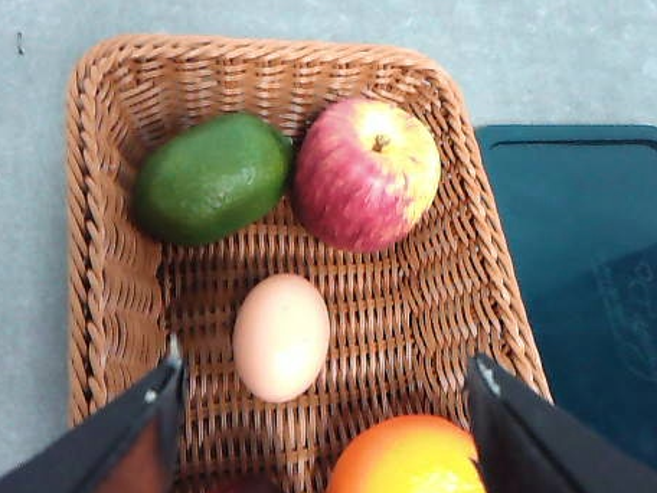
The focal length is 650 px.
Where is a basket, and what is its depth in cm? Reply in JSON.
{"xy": [427, 301], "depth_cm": 33.9}
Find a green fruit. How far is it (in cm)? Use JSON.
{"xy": [206, 183], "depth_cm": 29.1}
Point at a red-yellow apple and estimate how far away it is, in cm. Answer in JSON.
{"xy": [366, 172], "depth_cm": 29.6}
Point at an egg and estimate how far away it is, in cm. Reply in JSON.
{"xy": [283, 320], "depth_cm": 28.8}
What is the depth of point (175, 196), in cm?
28.9
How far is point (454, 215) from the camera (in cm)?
33.4
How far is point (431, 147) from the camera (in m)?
0.314
